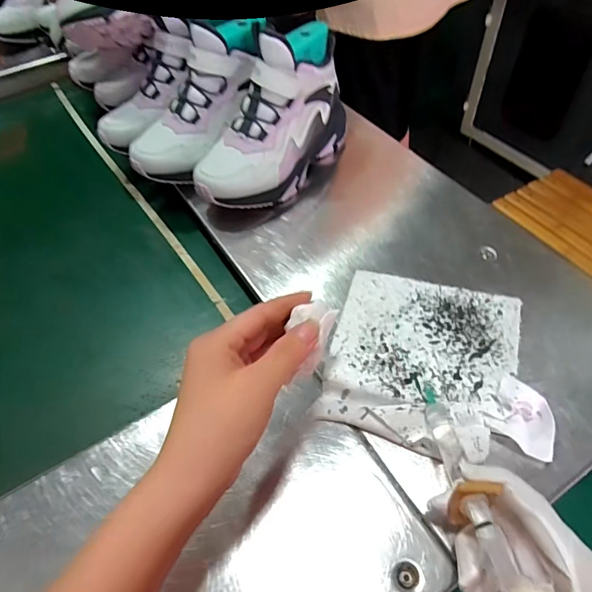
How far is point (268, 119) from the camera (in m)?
0.485
